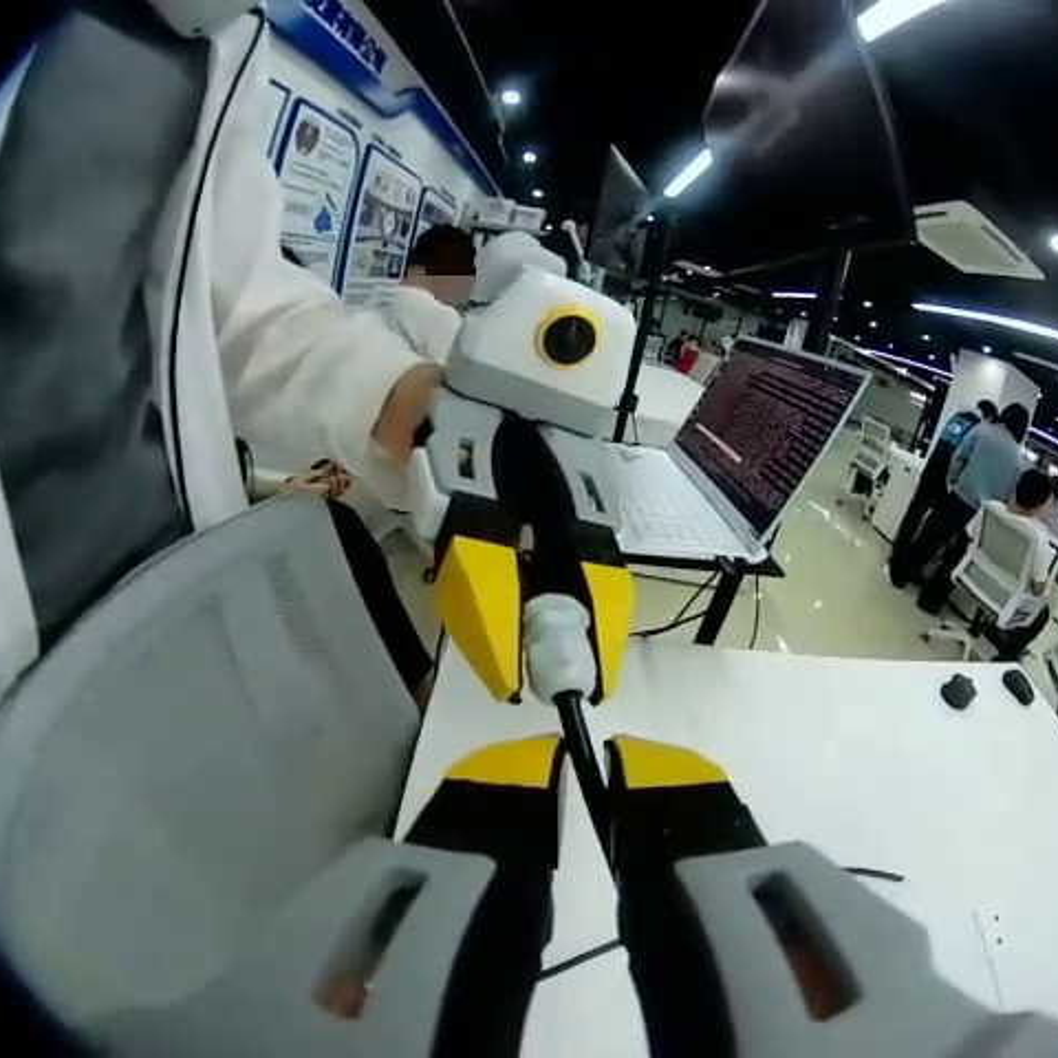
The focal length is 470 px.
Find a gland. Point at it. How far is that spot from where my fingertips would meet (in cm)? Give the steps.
Where the fingertips would meet: at (606, 744), depth ≈ 12.5 cm
Gland: at (556, 638), depth ≈ 12.7 cm
Ahead = object depth − fingertip depth = 12.7 − 12.5 = 0.2 cm
Right of the fingertips ≈ -1.4 cm
Down from the fingertips ≈ -3.2 cm
Straight-line distance = √(ahead² + right² + down²) = √(0.2² + (-1.4)² + (-3.2)²) = 3.5 cm
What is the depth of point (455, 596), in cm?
13.6
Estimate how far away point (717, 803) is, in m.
0.074
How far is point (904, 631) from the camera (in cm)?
233.2
